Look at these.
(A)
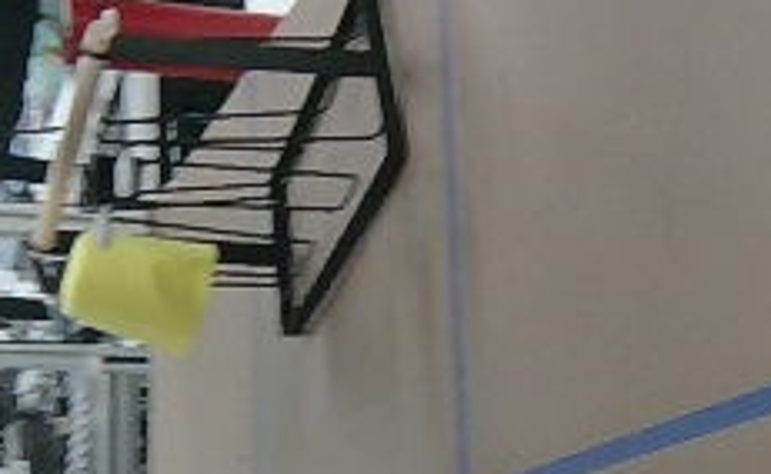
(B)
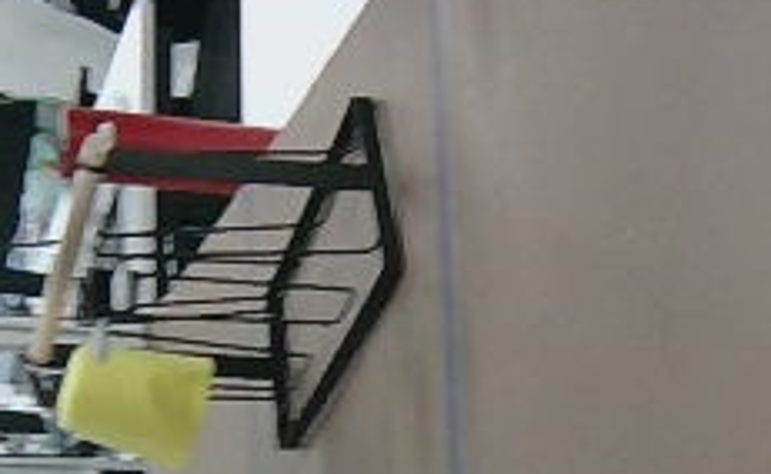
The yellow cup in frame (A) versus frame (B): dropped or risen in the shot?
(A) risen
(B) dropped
A
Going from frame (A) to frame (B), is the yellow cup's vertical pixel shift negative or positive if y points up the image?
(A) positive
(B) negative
B
